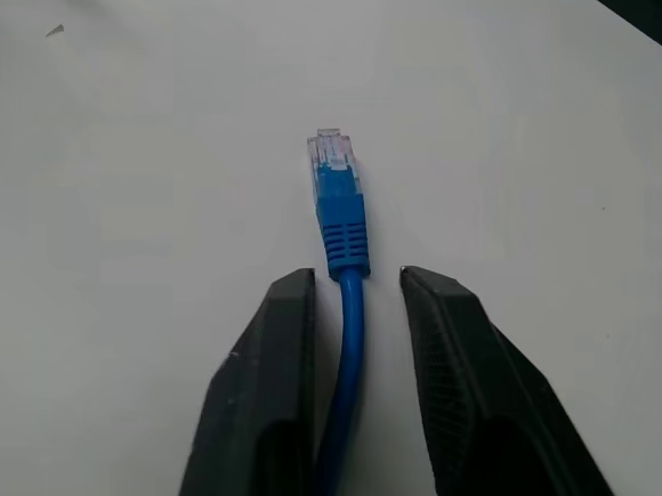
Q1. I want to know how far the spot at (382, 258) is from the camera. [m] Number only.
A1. 0.112

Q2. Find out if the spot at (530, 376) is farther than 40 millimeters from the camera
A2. Yes

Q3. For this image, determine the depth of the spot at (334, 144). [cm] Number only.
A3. 12.5

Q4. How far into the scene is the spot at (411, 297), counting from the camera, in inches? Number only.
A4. 3.6

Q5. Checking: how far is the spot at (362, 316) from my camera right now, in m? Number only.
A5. 0.099

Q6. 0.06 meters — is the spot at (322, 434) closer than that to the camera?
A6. No

